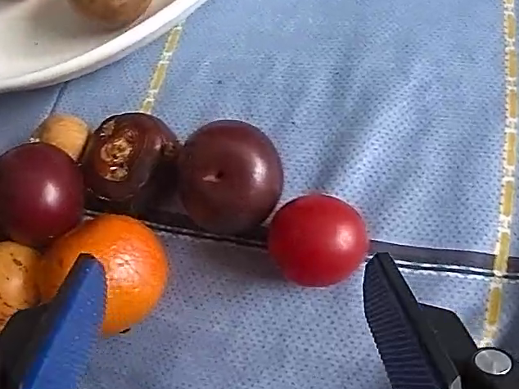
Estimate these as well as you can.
What's the red tomato at pixel x=318, y=242's width? No need to be exact. Use a full sentence. Answer: The real-world width of the red tomato at pixel x=318, y=242 is close to 3cm.
Along the viewing direction, how far away is the red tomato at pixel x=318, y=242? No need to be exact. Use a full sentence. Answer: The range from the camera to the red tomato at pixel x=318, y=242 is 15cm.
